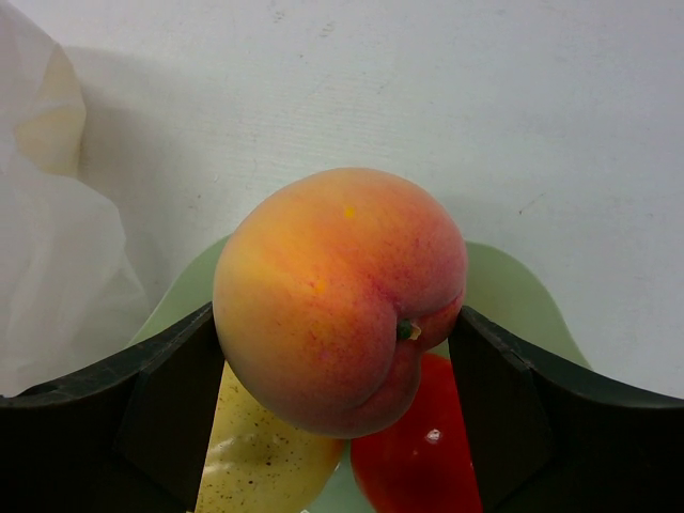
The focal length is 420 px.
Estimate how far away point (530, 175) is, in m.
0.25
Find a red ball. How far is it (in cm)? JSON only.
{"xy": [412, 470], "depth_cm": 15.8}
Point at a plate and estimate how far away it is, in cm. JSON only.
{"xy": [511, 305], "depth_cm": 18.4}
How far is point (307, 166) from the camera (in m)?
0.27
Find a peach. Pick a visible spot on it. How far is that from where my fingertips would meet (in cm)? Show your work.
Where the fingertips would meet: pixel (338, 313), depth ≈ 14.9 cm
Peach: pixel (340, 299), depth ≈ 10.0 cm
Ahead = object depth - fingertip depth = 10.0 - 14.9 = -4.9 cm
Right of the fingertips ≈ 0.0 cm
Down from the fingertips ≈ -1.0 cm
Distance = sqrt(ahead^2 + right^2 + down^2) = sqrt((-4.9)^2 + 0.0^2 + (-1.0)^2) = 5.0 cm
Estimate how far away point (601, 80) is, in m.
0.26
